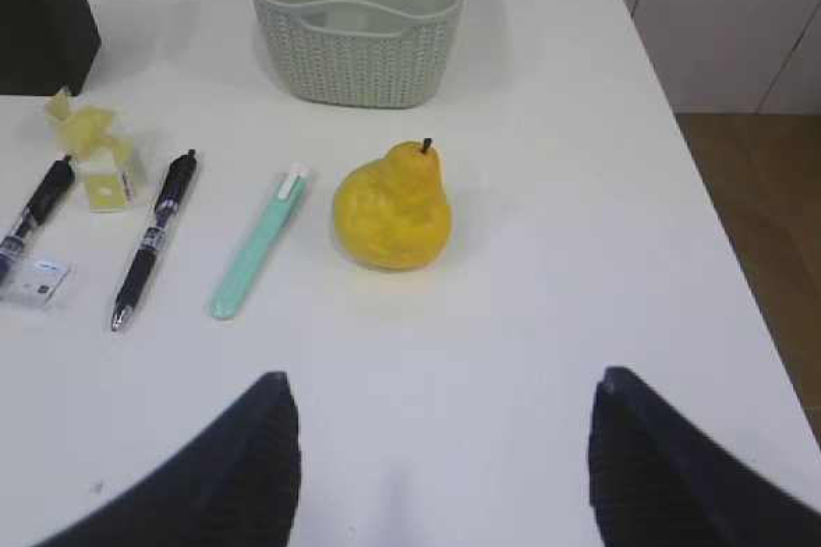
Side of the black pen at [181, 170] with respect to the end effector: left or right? left
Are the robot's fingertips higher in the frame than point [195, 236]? no
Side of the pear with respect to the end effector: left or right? left
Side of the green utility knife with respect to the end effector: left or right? left
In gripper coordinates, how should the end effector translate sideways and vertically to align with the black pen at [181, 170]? left by 6.6 inches; down by 2.9 inches
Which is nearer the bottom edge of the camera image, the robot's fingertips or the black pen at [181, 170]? the robot's fingertips
